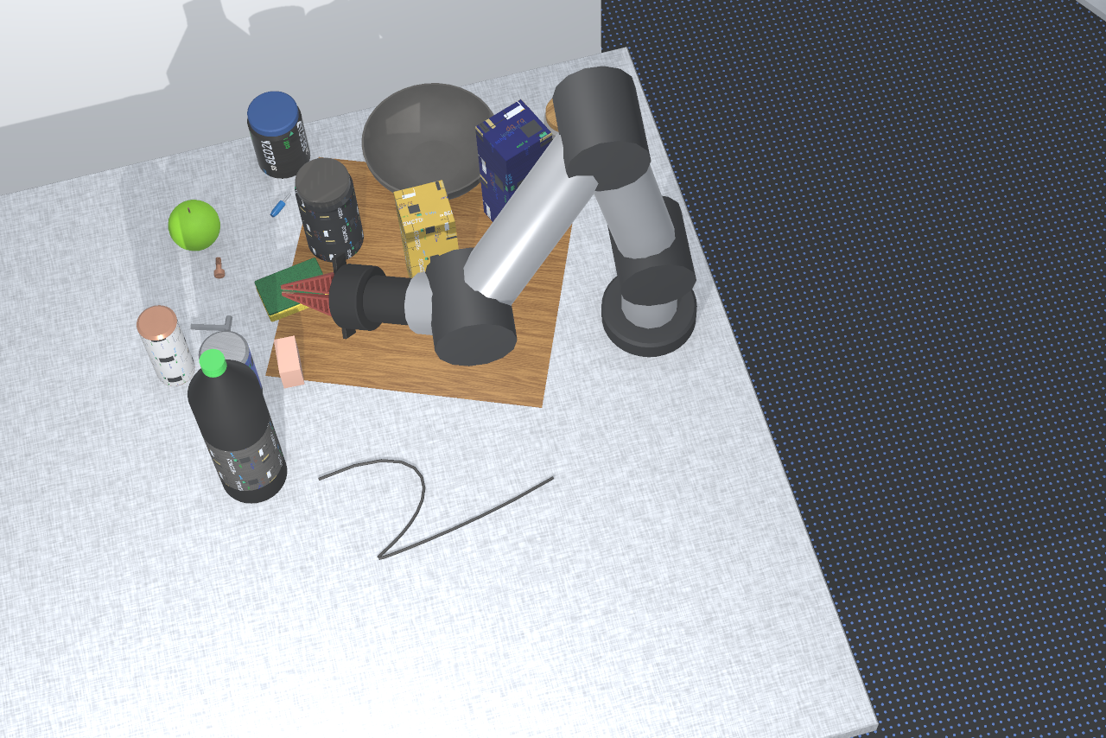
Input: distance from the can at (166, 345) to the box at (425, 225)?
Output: Approx. 0.38 m
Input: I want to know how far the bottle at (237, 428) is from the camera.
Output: Approx. 2.35 m
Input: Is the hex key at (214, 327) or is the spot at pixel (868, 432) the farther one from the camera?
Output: The spot at pixel (868, 432)
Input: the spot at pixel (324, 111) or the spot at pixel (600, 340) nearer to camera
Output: The spot at pixel (600, 340)
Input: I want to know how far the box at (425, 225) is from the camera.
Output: Approx. 2.50 m
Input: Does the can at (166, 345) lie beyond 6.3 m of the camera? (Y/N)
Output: N
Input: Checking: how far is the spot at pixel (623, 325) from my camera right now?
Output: Approx. 2.61 m
